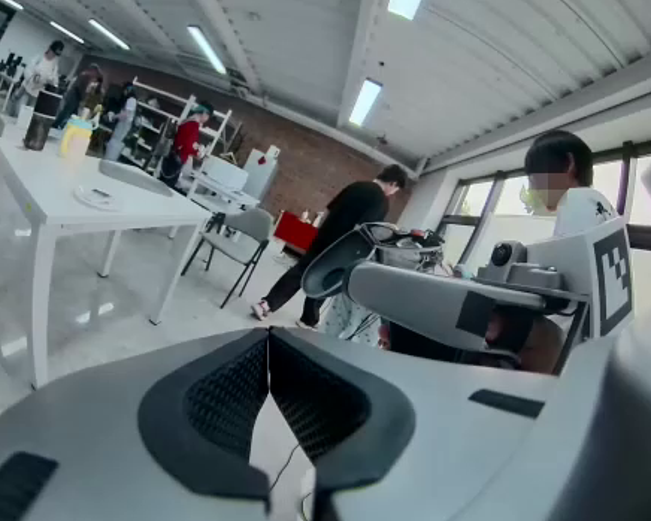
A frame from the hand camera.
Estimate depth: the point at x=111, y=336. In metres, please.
0.82
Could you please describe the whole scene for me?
This is a bright indoor workspace with a brick wall, windows on the right and strip lights on the ceiling. Several people are standing or walking around, with white tables, a folding chair and shelves nearby. The dark jaws of a gripper are in the foreground.
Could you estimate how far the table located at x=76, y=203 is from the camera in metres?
0.33
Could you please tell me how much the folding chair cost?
I'm sorry, but the chair's price can't be told from the photo.
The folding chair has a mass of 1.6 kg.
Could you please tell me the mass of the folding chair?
The folding chair has a mass of 1.6 kg.
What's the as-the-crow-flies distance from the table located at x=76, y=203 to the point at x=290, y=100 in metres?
4.00
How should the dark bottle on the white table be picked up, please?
Grip its sides gently, keeping it upright.
